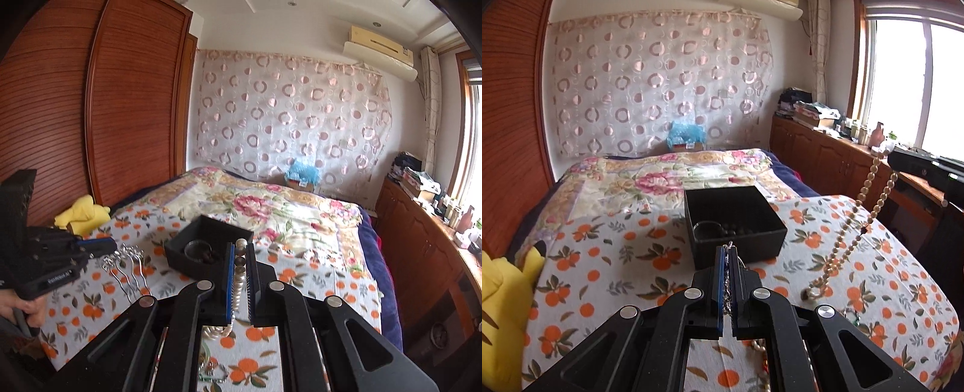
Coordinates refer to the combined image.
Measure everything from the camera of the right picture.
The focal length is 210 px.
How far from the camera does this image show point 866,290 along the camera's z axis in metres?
0.235

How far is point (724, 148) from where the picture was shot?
7.145 ft

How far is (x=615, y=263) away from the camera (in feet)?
0.842

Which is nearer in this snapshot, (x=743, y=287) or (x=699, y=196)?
(x=743, y=287)

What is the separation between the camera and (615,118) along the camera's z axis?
1.693 meters

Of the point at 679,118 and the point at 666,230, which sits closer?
the point at 666,230

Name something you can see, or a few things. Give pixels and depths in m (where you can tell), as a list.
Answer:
- pearl necklace (848,220)
- bed (599,261): 0.254 m

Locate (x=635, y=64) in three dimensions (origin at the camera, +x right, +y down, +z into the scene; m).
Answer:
(-0.820, -1.217, 1.504)

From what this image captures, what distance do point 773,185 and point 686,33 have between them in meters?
1.655

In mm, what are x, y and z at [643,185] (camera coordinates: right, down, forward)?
(-421, -58, 1041)

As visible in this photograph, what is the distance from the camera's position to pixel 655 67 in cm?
158.4

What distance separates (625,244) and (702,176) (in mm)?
896

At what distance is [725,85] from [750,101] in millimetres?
315

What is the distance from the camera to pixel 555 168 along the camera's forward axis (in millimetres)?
1669

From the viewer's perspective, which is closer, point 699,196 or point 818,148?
point 699,196

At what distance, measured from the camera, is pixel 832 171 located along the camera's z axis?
1.504m

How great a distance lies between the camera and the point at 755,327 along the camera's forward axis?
0.062 m

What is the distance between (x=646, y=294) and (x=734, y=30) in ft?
7.368
